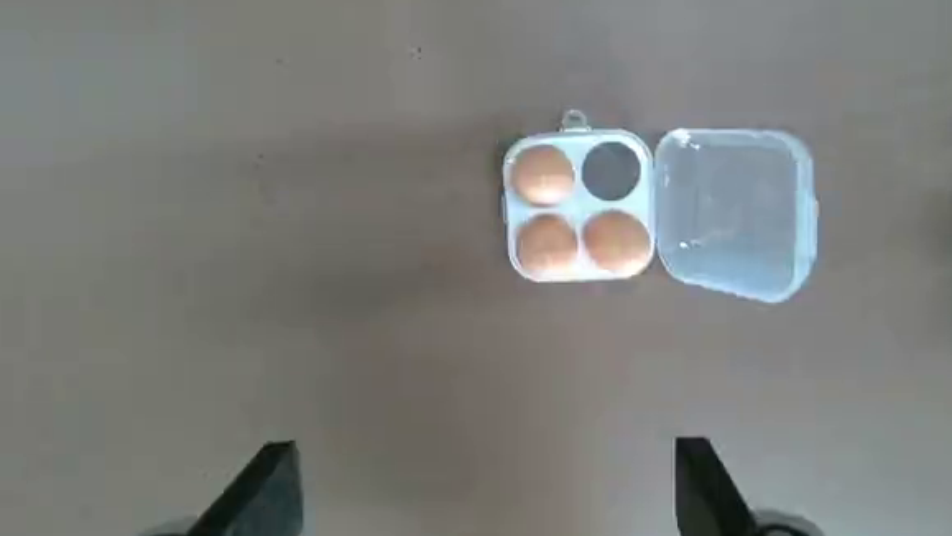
the egg near column 543, row 171 distance (gripper tips) ... 29 cm
